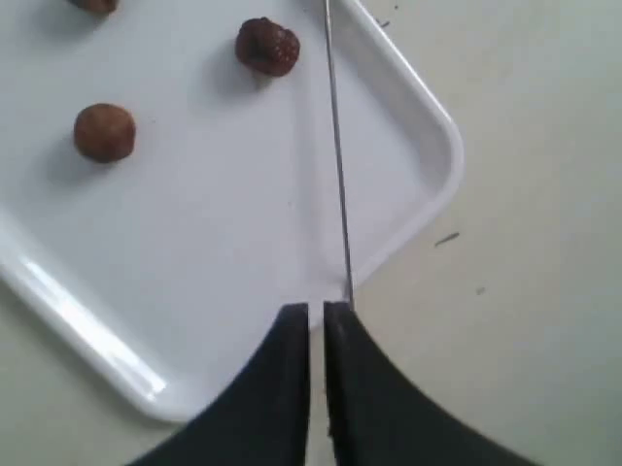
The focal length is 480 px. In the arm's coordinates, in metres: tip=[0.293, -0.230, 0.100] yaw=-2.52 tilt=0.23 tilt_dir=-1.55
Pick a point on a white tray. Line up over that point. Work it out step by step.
White tray: at (160, 259)
Going straight down, the gripper lands at: (281, 237)
Gap right in the picture ~ -0.056 m
Gap up in the picture ~ -0.010 m
Picture right, in the arm's axes = (cos(yaw), sin(yaw)) = (cos(-2.52), sin(-2.52)) = (-0.813, -0.582)
Picture up, in the arm's axes = (-sin(yaw), cos(yaw)) = (0.582, -0.813)
Move = gap right * picture right + gap up * picture up = -0.056 * (-0.813, -0.582) + (-0.010) * (0.582, -0.813) = (0.040, 0.041) m
New position = tip + move = (0.293, -0.230) + (0.040, 0.041) = (0.333, -0.189) m
Length of the move = sqrt(0.040**2 + 0.041**2) = 0.057 m
Lined up to begin with (within 0.02 m)? 0.057 >= 0.02, so no
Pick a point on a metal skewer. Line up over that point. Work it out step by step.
Metal skewer: at (327, 24)
Going straight down, the gripper lands at: (281, 237)
Gap right in the picture ~ 0.021 m
Gap up in the picture ~ 0.098 m
Picture right, in the arm's axes = (cos(yaw), sin(yaw)) = (cos(-2.52), sin(-2.52)) = (-0.813, -0.582)
Picture up, in the arm's axes = (-sin(yaw), cos(yaw)) = (0.582, -0.813)
Move = gap right * picture right + gap up * picture up = 0.021 * (-0.813, -0.582) + 0.098 * (0.582, -0.813) = (0.040, -0.092) m
New position = tip + move = (0.293, -0.230) + (0.040, -0.092) = (0.333, -0.322) m
Length of the move = sqrt(0.040**2 + (-0.092)**2) = 0.100 m
Lined up to begin with (within 0.02 m)? 0.100 >= 0.02, so no
